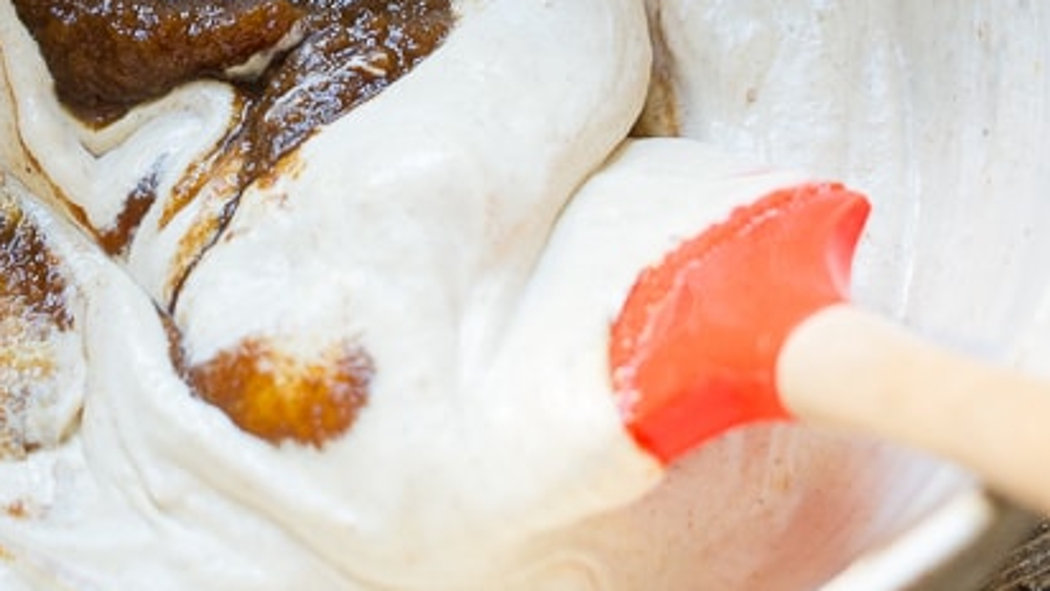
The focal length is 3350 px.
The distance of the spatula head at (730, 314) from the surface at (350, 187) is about 81 mm.
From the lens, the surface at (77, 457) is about 533 mm away.
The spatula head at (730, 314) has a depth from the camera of 489 mm.
